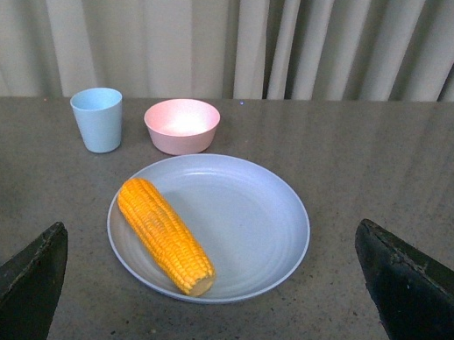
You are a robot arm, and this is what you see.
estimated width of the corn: 4.4 cm
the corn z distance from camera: 36.2 cm
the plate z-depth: 42.5 cm
